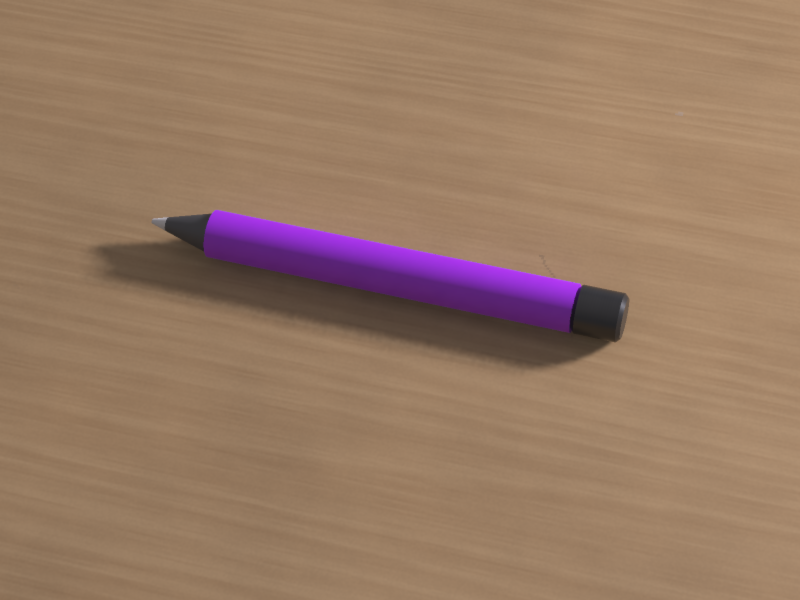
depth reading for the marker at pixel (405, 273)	0.49 m
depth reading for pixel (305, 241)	0.50 m
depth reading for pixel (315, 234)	0.50 m
